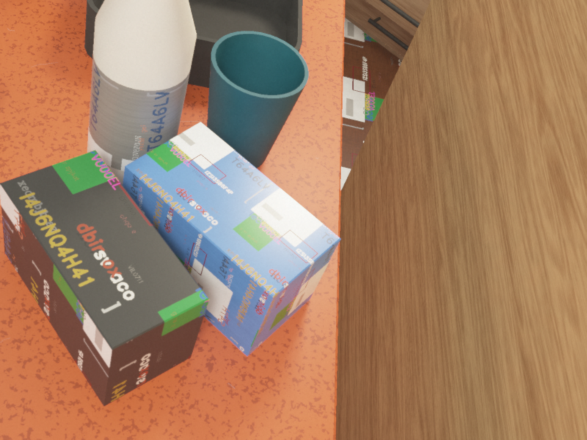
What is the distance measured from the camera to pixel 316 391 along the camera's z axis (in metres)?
0.474

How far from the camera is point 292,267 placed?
437 mm

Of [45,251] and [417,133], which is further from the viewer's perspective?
[417,133]

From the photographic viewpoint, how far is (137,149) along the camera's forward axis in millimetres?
479

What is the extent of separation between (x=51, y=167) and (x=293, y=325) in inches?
7.43

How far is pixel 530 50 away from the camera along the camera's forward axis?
558mm

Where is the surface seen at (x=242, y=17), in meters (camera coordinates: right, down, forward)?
(-0.049, -0.192, 0.695)

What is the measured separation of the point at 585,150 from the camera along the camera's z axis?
451mm

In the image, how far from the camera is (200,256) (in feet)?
1.475

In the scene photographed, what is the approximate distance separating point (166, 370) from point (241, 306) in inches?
2.43

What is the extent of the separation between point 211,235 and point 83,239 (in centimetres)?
7.4

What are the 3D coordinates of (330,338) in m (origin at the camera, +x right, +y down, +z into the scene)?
(0.025, 0.081, 0.502)

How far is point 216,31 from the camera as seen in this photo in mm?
672

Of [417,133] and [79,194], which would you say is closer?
[79,194]

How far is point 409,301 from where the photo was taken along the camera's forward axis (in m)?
0.707

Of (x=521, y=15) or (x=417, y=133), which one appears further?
(x=417, y=133)

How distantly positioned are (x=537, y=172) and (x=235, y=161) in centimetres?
20.9
